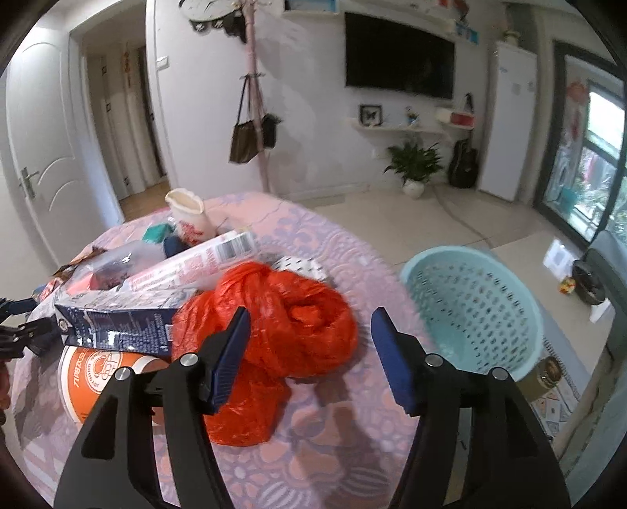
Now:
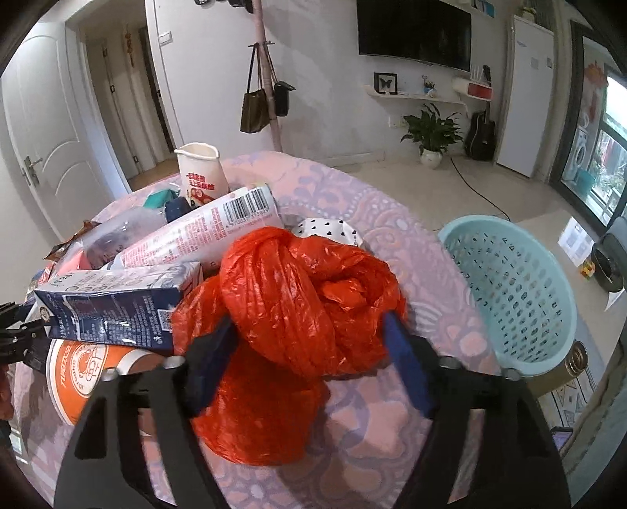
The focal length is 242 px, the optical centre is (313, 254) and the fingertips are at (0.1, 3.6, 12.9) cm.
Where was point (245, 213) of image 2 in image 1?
[234, 254]
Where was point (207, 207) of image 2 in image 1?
[202, 247]
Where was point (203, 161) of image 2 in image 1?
[191, 214]
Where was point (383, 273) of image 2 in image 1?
[338, 301]
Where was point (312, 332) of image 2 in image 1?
[282, 342]
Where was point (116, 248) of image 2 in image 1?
[122, 273]
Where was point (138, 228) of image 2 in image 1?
[139, 258]
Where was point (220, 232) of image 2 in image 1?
[214, 268]
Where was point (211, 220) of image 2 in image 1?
[206, 258]
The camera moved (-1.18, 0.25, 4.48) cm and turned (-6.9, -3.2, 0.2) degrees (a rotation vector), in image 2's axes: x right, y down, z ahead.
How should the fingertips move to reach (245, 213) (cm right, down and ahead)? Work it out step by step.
Match in image 1: (234, 254)
Lens distortion: too large to triangulate
Depth: about 15.6 cm
Right of the camera: about -4.5 cm
Down from the camera: about -2.8 cm
Offset = (right, down, depth) - fingertips = (-4.5, -2.8, 15.6) - (0.1, 3.6, 12.9) = (-4.6, -6.4, 2.7) cm
Would the fingertips close on that exact spot? no
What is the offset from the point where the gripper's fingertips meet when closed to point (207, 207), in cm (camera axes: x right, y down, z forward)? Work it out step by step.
Match in image 1: (202, 247)
Lens distortion: too large to triangulate
Depth: about 15.8 cm
Right of the camera: about -7.5 cm
Down from the camera: about -3.4 cm
Offset = (right, down, depth) - fingertips = (-7.5, -3.4, 15.8) - (0.1, 3.6, 12.9) = (-7.6, -7.0, 2.9) cm
Would the fingertips close on that exact spot? no
